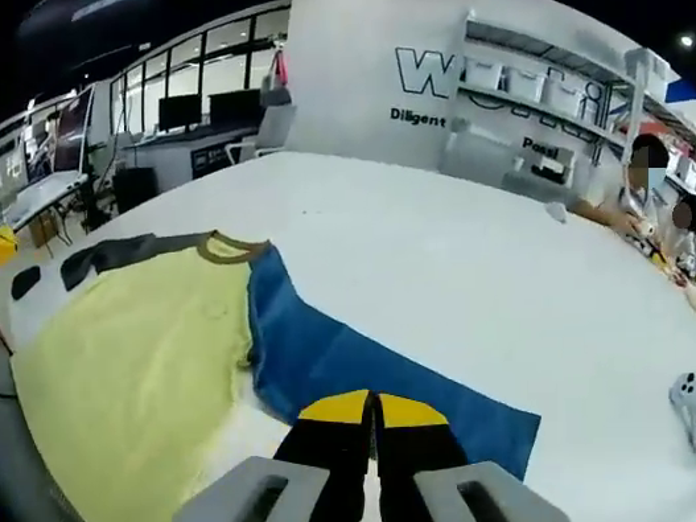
- Less than 0.2m between the lens and the surface at [171, 331]?
A) Yes
B) No
- B
- Say the depth of the surface at [304, 267].
A) 0.396m
B) 0.188m
C) 0.831m
D) 1.747m
- A
- depth from camera for the surface at [402, 107]
A) 2.341m
B) 1.664m
- A
- Along the viewing direction, how far away is the surface at [313, 226]?
A) 1.014m
B) 0.510m
- B
- How far does the camera sit from the surface at [270, 78]?
A) 2.217m
B) 9.243m
C) 4.527m
- A
